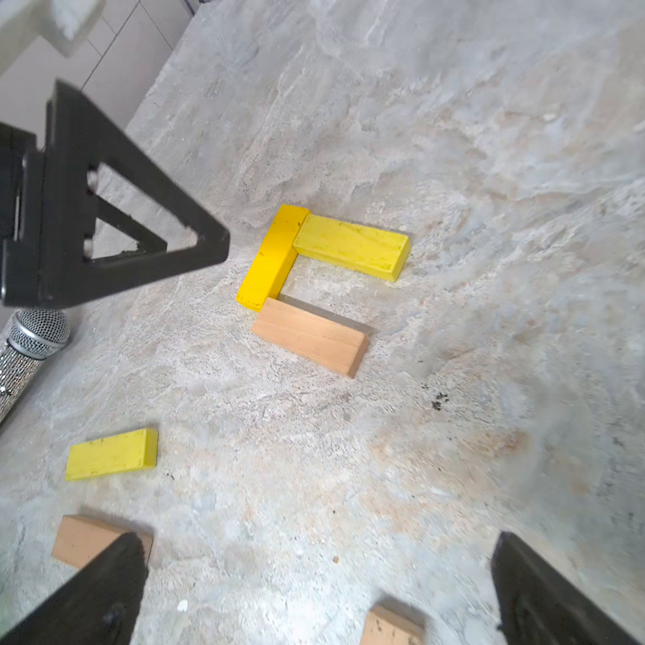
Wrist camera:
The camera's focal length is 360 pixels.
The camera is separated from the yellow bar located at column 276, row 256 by 301 mm.
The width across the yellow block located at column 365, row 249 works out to 33 mm.
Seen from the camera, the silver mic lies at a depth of 366 mm.
